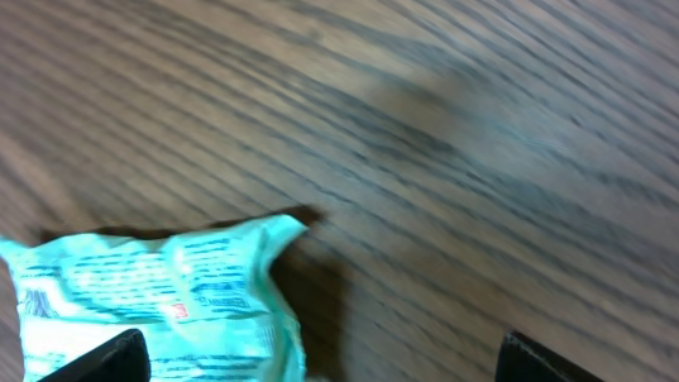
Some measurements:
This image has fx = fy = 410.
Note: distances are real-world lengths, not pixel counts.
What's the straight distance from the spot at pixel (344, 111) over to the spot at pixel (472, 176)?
4.6 cm
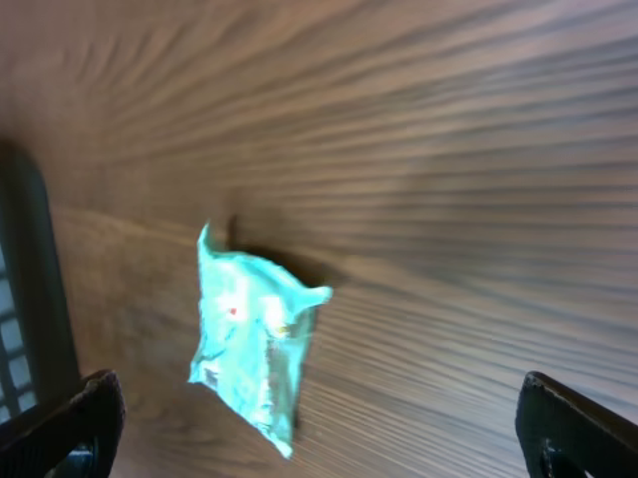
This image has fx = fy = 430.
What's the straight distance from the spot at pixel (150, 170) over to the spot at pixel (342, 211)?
14.9 cm
